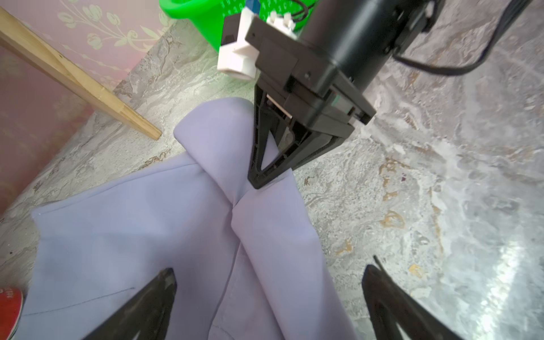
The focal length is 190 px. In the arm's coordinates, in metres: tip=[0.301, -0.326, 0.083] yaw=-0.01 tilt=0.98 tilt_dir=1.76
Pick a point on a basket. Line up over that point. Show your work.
Basket: pixel (206, 13)
Going straight down, the gripper lands at: (290, 274)
Gap right in the image ≈ -0.071 m
Gap up in the image ≈ 0.249 m
Image right, in the arm's axes = (cos(yaw), sin(yaw)) = (cos(-0.01), sin(-0.01)) = (1.000, -0.010)
Image up, in the arm's axes = (-sin(yaw), cos(yaw)) = (0.010, 1.000)
Move = gap right · image right + gap up · image up = -0.071 · (1.000, -0.010) + 0.249 · (0.010, 1.000) = (-0.069, 0.250) m
New position = tip + move = (0.301, -0.326) + (-0.069, 0.250) = (0.232, -0.076) m
Length of the move = √((-0.069)² + 0.250²) = 0.259 m
Lined up to begin with (within 0.02 m)? 0.259 ≥ 0.02, so no
